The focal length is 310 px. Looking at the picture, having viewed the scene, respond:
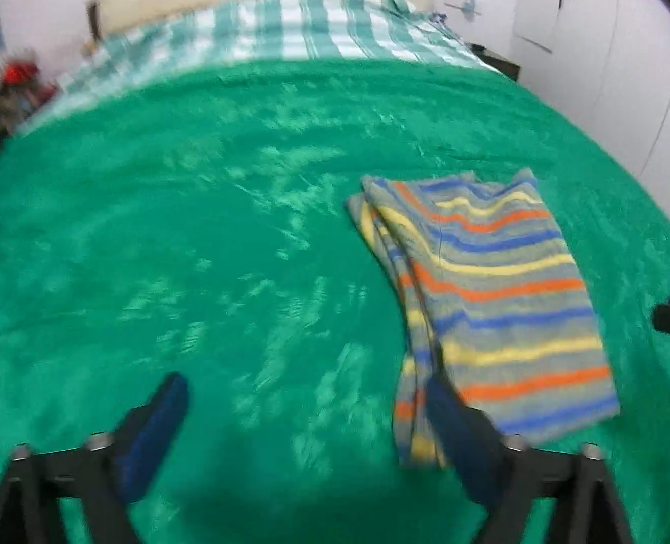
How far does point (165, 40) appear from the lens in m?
0.837

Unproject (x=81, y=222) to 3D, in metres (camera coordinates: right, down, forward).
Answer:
(-0.265, -0.058, 0.247)

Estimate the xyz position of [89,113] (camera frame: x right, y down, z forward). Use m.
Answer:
(-0.566, -0.393, 0.497)

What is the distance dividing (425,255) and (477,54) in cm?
161.6

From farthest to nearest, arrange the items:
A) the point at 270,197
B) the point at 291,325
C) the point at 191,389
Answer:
the point at 270,197 → the point at 291,325 → the point at 191,389

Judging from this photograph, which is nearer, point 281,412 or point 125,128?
point 281,412

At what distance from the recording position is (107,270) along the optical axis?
0.691ft

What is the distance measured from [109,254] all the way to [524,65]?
216.9 centimetres

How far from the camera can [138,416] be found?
0.069 m

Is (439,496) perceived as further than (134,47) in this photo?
No

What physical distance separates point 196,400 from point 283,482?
0.069m

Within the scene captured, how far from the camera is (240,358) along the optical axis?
0.176 m

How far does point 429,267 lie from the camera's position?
20.2 cm

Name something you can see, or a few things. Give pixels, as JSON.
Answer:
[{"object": "striped garment", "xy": [501, 309]}]

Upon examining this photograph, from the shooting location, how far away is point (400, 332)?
192 mm

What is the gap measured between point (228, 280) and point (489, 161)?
332 millimetres

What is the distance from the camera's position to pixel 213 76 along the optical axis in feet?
1.812

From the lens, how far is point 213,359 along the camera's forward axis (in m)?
0.174
